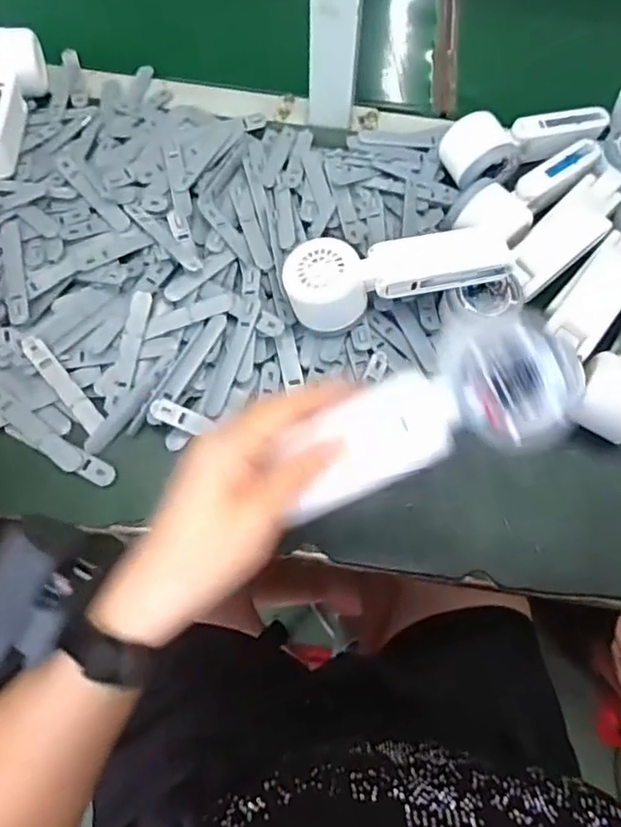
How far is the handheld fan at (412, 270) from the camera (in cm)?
44.7
